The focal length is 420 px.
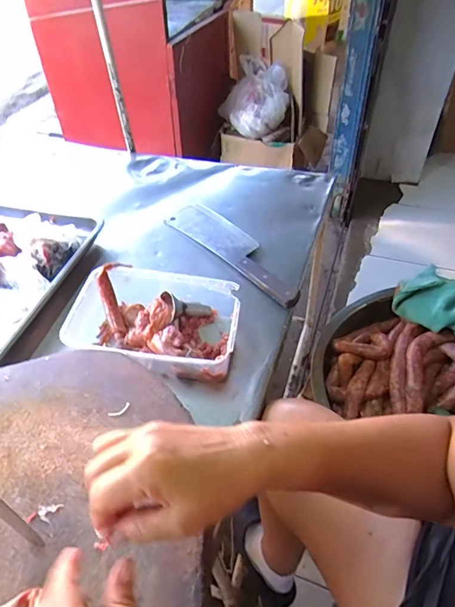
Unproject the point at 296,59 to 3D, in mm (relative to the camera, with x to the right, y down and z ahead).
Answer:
(263, -932, 1571)

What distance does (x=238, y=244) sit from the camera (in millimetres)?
799

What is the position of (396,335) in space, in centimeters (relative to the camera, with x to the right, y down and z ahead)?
(32.3, 6.1, 82.2)

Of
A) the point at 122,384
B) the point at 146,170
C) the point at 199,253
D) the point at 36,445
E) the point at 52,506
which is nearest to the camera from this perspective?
the point at 52,506

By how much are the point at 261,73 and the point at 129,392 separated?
61.96 inches

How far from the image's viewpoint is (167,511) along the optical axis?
0.947 feet

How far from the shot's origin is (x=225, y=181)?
0.953 metres

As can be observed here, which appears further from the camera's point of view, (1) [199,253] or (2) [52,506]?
(1) [199,253]

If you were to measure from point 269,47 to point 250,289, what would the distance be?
135.4cm

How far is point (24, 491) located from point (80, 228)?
521mm

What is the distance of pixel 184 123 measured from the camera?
1818 mm

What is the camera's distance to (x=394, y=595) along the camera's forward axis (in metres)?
0.458

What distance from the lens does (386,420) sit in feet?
1.289

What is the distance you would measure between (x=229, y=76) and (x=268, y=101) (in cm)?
24.5

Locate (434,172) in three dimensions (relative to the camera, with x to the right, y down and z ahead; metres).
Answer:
(0.995, -0.636, 2.038)

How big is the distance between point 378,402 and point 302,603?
1.804ft

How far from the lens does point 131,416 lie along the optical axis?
1.605ft

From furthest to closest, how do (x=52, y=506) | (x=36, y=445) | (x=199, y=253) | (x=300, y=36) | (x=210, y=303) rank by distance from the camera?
(x=300, y=36) → (x=199, y=253) → (x=210, y=303) → (x=36, y=445) → (x=52, y=506)

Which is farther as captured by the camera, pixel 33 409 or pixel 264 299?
pixel 264 299

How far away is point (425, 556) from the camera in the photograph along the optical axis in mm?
463

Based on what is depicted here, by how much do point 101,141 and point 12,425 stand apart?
147.3cm

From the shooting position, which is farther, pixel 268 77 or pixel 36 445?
pixel 268 77

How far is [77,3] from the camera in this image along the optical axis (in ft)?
4.217
